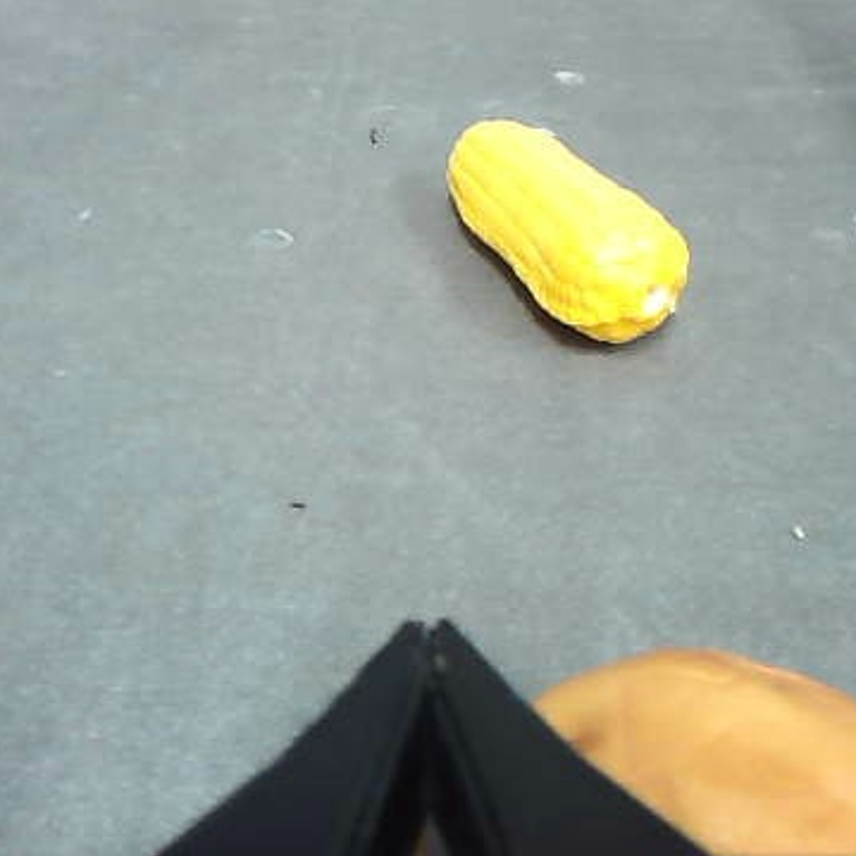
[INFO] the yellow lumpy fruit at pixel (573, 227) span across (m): 0.046
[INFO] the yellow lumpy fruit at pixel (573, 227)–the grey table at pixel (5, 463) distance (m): 0.183
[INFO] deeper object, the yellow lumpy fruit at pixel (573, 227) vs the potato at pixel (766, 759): yellow lumpy fruit
